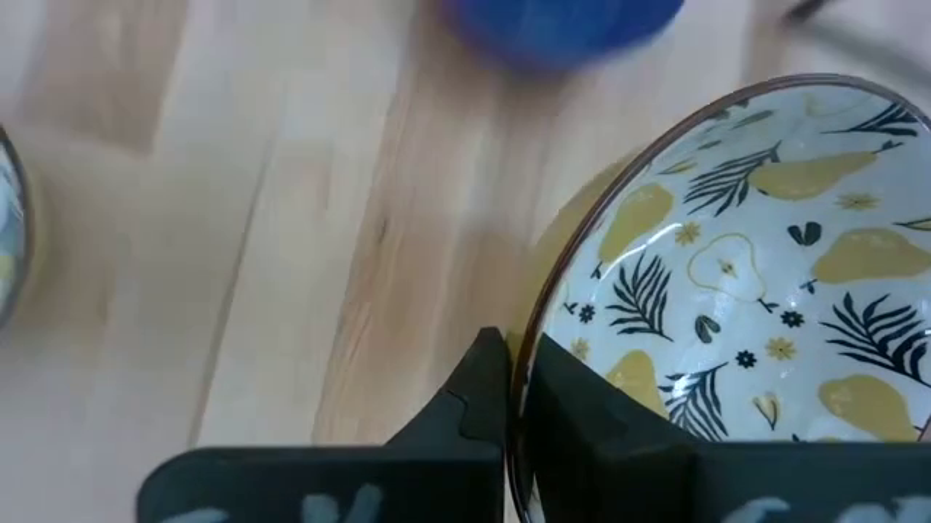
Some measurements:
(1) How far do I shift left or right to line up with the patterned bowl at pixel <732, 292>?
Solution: right by 72 millimeters
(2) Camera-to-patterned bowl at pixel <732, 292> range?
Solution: roughly 146 millimeters
